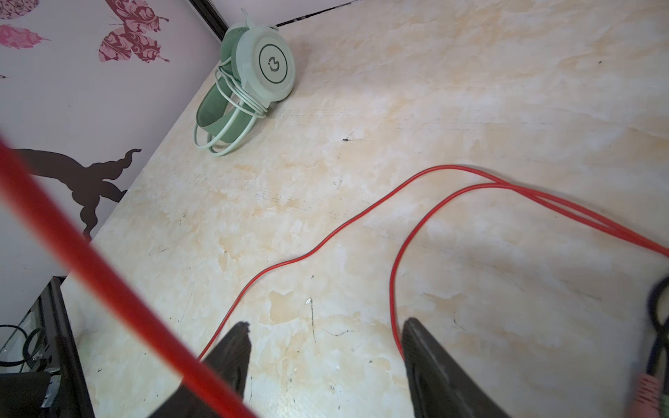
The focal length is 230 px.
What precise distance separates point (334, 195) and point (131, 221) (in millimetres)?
452

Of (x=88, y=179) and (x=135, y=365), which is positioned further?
(x=88, y=179)

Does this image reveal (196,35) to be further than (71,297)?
Yes

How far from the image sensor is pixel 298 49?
46.6 centimetres

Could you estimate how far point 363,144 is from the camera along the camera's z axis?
0.277 m

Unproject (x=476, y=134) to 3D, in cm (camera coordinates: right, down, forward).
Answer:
(14.2, -5.6, 21.8)

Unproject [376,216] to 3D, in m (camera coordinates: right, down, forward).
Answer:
(0.050, 0.017, 0.229)

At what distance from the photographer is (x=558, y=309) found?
0.144m

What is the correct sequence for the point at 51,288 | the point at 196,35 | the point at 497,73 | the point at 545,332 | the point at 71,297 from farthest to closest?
the point at 196,35
the point at 51,288
the point at 71,297
the point at 497,73
the point at 545,332

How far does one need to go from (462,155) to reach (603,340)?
0.143 metres

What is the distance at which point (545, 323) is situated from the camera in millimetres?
144

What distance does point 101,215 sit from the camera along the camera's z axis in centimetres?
58.6

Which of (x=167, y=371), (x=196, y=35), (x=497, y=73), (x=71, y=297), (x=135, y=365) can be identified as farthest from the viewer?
(x=196, y=35)

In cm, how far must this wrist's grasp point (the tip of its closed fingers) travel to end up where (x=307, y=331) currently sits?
13.2

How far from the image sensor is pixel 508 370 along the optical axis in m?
0.143

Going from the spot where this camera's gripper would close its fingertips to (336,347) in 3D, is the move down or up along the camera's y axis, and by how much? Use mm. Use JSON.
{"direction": "down", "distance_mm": 65}

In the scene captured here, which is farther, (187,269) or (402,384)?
(187,269)

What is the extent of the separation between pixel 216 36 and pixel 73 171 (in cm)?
49.9

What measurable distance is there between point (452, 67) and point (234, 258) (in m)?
0.333

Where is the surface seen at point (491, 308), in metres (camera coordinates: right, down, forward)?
(0.114, 0.070, 0.159)

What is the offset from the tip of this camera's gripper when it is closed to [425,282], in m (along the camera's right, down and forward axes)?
(0.080, 0.012, 0.090)

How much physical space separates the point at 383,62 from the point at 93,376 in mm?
568

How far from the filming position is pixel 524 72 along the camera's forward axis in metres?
0.223

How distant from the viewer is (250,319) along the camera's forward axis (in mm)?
244

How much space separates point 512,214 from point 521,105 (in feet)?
0.333

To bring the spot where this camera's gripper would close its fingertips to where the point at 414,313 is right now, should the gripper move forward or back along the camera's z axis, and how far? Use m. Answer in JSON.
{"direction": "forward", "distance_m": 0.084}

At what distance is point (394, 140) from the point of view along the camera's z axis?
0.851ft
